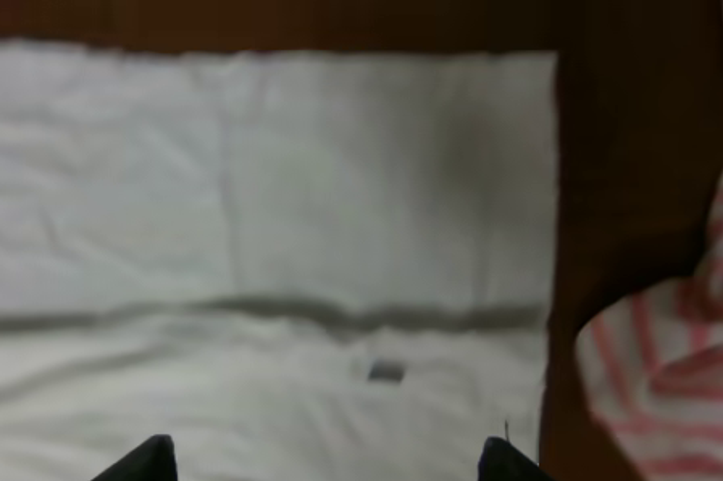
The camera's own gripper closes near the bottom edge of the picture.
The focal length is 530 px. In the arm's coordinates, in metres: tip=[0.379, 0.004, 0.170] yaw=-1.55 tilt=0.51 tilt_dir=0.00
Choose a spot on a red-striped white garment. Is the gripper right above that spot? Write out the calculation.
Red-striped white garment: pixel (685, 351)
Where the gripper would land: (325, 380)
Error right in the picture ≈ 0.160 m
Error up in the picture ≈ 0.018 m
Picture right, in the arm's axes = (cos(yaw), sin(yaw)) = (cos(-1.55), sin(-1.55)) = (0.021, -1.000)
Picture up, in the arm's axes = (-sin(yaw), cos(yaw)) = (1.000, 0.021)
Move = error right × picture right + error up × picture up = 0.160 × (0.021, -1.000) + 0.018 × (1.000, 0.021) = (0.021, -0.160) m
Target = tip + move = (0.379, 0.004) + (0.021, -0.160) = (0.400, -0.156) m
Length of the move = √(0.021² + (-0.160)²) = 0.161 m
Lined up (within 0.02 m)? 0.161 ≥ 0.02, so no
